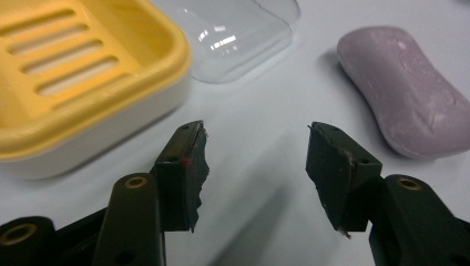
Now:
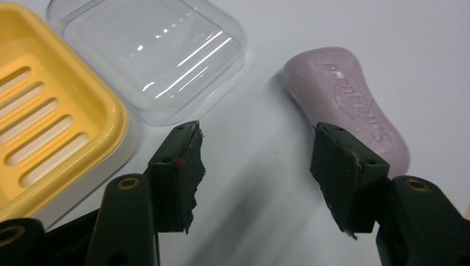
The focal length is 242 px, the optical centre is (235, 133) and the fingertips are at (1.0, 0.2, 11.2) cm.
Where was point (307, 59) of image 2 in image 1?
[367, 30]
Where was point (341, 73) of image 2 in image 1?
[403, 44]
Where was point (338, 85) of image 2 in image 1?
[402, 54]
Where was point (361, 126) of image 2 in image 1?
[433, 90]
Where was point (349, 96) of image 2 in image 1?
[415, 64]
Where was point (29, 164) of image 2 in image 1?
[62, 97]
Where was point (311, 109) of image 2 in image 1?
[372, 77]
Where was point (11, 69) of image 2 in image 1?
[54, 9]
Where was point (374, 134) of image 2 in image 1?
[447, 97]
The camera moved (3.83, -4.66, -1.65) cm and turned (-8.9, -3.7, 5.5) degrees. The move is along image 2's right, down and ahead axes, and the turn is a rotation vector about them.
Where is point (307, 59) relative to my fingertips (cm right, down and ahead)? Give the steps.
In image 1: (367, 30)
Lens distortion: small
With the camera's turn undone = (367, 30) rotated by (8.9, 3.7, -5.5) degrees = (387, -38)
Parallax in y = -38 - 59 = -97 px
Pixels from centre = -38 - 133 = -171 px
Depth = (focal length * move down - pixels from centre * move ahead) / parallax = (242 * (-4.66) - (-171) * (-1.65)) / (-97) = (-1127.72 - 282.15) / (-97) = -1409.87 / (-97) = 14.5 cm
Right of the camera = (x - centre x) * depth / focal length = (307 - 235) * 14.5 / 242 = 4.3 cm
Down from the camera = (y - centre y) * depth / focal length = (59 - 133) * 14.5 / 242 = -4.4 cm
From the fingertips = (right, down, depth) - fingertips = (4.3, -4.4, 14.5) - (1.0, 0.2, 11.2) = (3.3, -4.6, 3.3) cm
Between the fingers? no
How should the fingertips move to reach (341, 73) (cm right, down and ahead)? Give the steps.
In image 1: (403, 44)
Lens distortion: small
With the camera's turn undone = (403, 44) rotated by (8.9, 3.7, -5.5) degrees = (430, -27)
Parallax in y = -27 - 73 = -100 px
Pixels from centre = -27 - 133 = -160 px
Depth = (focal length * move down - pixels from centre * move ahead) / parallax = (242 * (-4.66) - (-160) * (-1.65)) / (-100) = (-1127.72 - 264) / (-100) = -1391.72 / (-100) = 13.9 cm
Right of the camera = (x - centre x) * depth / focal length = (341 - 235) * 13.9 / 242 = 6.1 cm
Down from the camera = (y - centre y) * depth / focal length = (73 - 133) * 13.9 / 242 = -3.4 cm
From the fingertips = (right, down, depth) - fingertips = (6.1, -3.4, 13.9) - (1.0, 0.2, 11.2) = (5.1, -3.6, 2.7) cm
Between the fingers? no
